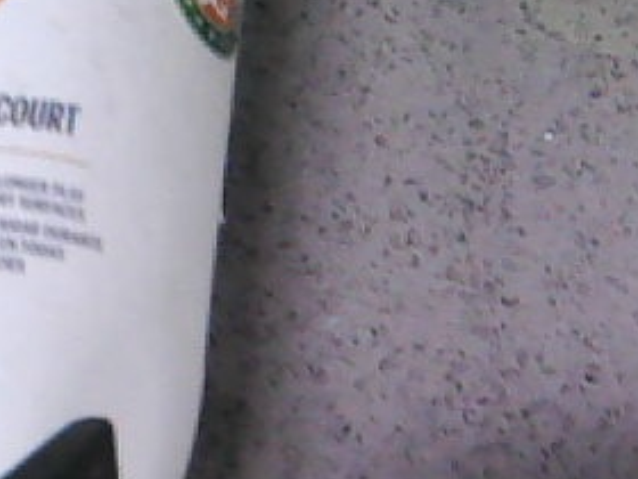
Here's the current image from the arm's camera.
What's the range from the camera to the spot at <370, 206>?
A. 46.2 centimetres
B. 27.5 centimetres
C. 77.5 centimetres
B.
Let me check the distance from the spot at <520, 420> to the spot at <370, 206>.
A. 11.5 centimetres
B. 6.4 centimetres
B.
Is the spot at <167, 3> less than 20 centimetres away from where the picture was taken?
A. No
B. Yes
A.
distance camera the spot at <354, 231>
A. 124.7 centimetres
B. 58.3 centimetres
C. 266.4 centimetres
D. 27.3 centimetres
D.
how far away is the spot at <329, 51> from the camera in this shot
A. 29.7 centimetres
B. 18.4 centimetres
A.
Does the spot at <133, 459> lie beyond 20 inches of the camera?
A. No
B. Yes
A.
